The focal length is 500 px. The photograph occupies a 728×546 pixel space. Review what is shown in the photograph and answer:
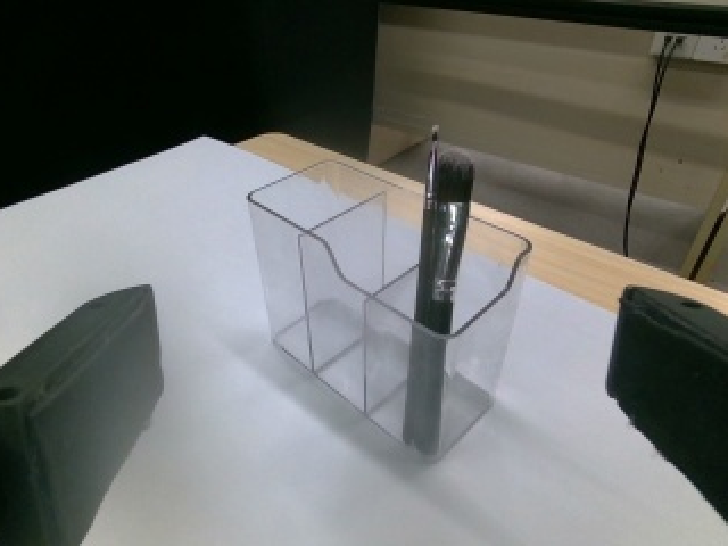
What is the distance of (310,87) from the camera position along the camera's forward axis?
112.4 centimetres

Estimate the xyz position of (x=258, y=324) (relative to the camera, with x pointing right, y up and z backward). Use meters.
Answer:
(-0.068, -0.033, -0.316)

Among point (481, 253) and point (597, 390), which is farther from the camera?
point (597, 390)

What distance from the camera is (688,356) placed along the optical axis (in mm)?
76

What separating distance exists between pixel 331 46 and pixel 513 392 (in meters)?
1.045

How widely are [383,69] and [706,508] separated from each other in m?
1.583

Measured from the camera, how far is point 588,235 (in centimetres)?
154.1

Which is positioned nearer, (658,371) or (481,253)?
(658,371)

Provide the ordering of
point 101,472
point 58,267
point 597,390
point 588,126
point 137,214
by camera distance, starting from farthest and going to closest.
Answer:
point 588,126, point 137,214, point 58,267, point 597,390, point 101,472

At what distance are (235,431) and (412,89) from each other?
149.7 centimetres

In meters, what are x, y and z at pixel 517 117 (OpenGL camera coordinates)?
(0.429, 0.439, -1.405)

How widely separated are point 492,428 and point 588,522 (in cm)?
5.6

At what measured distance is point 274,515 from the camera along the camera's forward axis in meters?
0.216

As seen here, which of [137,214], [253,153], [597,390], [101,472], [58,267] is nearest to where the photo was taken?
[101,472]

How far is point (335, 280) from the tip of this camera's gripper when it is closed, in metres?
0.105

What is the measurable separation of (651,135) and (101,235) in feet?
4.152

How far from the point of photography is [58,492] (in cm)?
6.0

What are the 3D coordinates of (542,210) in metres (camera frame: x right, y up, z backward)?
(0.574, 0.202, -1.620)

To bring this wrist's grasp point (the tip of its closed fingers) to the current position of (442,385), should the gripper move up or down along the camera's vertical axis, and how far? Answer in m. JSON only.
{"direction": "down", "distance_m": 0.039}

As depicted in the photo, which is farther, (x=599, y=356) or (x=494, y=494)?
(x=599, y=356)

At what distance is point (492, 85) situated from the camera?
1402 mm

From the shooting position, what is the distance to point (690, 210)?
51.40 inches

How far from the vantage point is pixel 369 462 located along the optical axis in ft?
0.779

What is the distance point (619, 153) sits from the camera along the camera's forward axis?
128.5 cm

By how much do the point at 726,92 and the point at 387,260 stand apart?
1.188 m

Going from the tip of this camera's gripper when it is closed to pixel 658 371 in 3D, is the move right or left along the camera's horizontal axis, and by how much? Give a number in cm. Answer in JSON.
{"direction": "right", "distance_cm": 4.4}

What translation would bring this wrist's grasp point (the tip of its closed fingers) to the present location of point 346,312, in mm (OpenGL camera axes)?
(-11, -12, -110)
